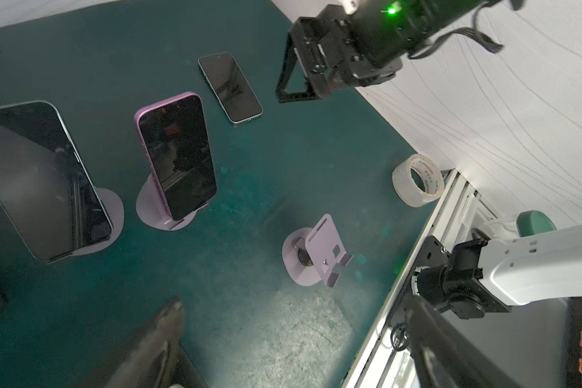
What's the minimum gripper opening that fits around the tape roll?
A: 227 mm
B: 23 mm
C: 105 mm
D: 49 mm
C
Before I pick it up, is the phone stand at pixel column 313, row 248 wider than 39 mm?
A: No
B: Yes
B
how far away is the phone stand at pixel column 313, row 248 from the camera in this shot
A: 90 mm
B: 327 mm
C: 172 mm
B
